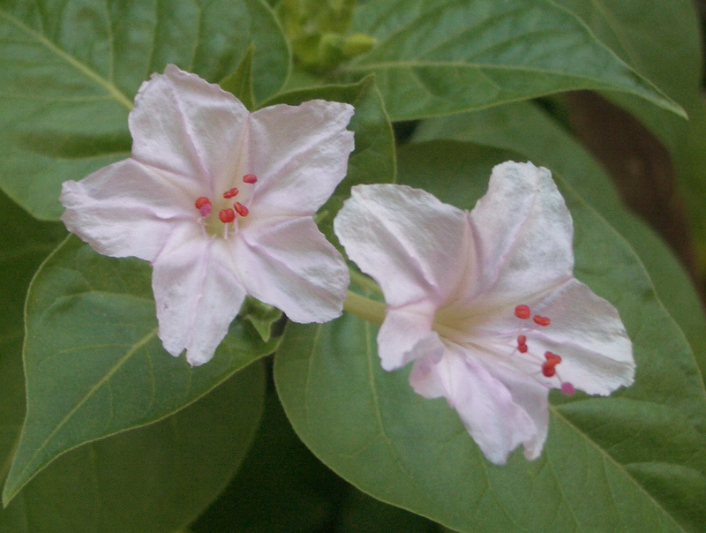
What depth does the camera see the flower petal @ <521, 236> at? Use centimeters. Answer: 9.5cm
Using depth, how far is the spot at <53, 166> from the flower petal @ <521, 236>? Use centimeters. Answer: 4.7cm
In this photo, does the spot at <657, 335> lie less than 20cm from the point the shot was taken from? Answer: yes
